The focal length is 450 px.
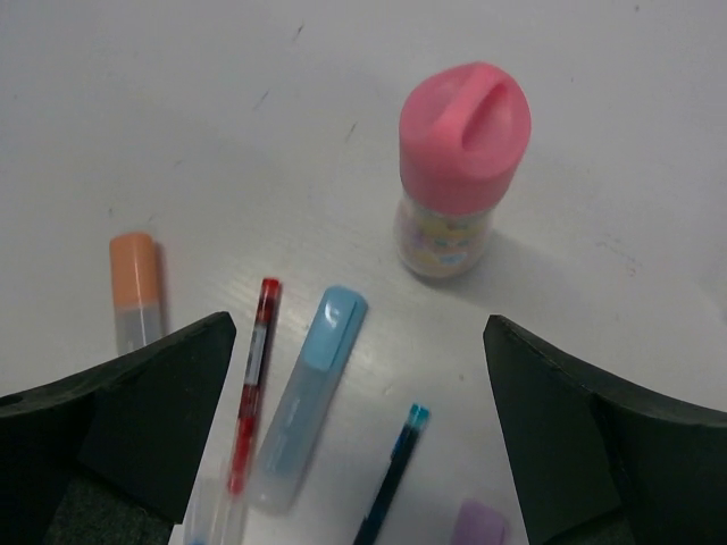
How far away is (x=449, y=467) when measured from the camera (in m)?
0.224

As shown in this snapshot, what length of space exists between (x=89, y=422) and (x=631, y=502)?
0.291ft

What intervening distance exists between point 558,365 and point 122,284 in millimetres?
232

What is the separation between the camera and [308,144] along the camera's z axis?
10.98 inches

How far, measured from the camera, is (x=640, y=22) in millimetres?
295

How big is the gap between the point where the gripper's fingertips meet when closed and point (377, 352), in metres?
0.097

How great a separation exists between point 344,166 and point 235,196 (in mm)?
69

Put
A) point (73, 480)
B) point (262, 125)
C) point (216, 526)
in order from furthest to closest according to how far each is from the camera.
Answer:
point (262, 125), point (216, 526), point (73, 480)

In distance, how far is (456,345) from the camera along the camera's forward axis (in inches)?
9.48

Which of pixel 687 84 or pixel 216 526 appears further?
pixel 687 84

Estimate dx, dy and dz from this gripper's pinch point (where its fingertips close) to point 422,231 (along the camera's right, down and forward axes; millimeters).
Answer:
(27, -36, 45)

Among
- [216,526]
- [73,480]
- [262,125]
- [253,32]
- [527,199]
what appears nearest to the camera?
[73,480]

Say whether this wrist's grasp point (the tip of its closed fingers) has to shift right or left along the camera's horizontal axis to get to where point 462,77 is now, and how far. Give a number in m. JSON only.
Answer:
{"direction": "right", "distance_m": 0.034}

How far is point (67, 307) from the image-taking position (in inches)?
10.13

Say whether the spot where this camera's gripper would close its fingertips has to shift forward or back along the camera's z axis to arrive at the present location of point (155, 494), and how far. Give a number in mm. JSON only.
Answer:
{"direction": "back", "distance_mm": 49}

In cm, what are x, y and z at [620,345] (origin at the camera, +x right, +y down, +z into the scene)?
(13.2, 4.1, 23.6)

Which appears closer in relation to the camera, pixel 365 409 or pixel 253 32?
pixel 365 409

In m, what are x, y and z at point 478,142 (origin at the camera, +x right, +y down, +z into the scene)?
(0.033, -0.039, 0.138)

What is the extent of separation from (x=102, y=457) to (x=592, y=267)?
0.799 feet

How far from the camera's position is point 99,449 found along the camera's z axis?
80 mm

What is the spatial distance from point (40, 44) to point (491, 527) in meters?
0.420

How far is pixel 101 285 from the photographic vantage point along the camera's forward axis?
260 mm

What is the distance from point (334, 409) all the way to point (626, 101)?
258 mm

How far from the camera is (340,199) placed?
0.268 meters

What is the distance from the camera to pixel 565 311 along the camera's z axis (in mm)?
243

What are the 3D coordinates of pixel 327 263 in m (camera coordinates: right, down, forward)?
(-0.026, -0.003, 0.257)

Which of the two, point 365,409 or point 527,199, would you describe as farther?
point 527,199
